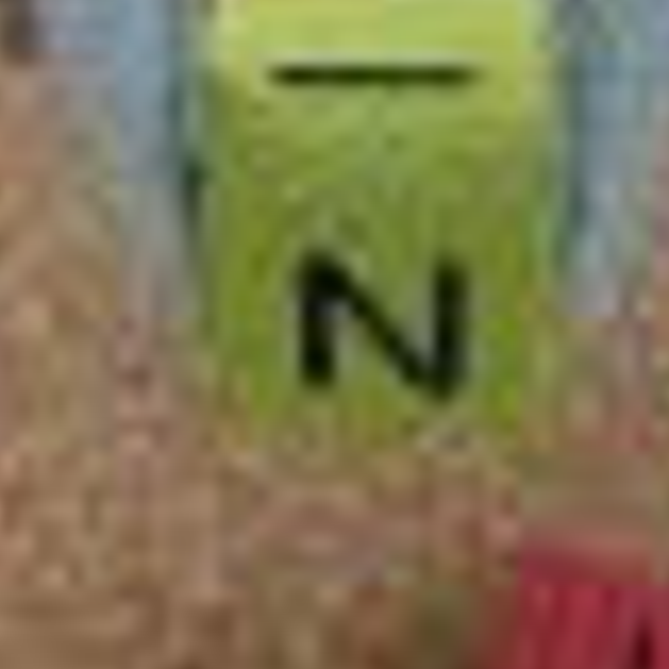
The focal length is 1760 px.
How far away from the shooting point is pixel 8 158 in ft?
0.983

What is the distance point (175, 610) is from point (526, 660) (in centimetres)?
5.7

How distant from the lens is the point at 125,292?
0.285 m

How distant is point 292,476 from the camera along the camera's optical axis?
0.874ft

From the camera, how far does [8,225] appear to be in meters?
0.291

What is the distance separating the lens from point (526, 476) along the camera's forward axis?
27.0 centimetres

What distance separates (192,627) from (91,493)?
2.6 cm

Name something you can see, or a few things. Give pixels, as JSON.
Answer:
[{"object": "small yellow cube", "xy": [393, 242]}]

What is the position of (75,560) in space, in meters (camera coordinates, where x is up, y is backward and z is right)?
(-0.032, -0.255, -0.037)

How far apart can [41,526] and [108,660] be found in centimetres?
2.3

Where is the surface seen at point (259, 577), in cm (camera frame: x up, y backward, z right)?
(-3.5, -25.6, -1.1)

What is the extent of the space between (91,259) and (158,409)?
0.104 ft

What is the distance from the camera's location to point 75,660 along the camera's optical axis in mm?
246

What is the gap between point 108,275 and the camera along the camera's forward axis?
28.6 centimetres

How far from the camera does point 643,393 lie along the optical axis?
0.924 feet
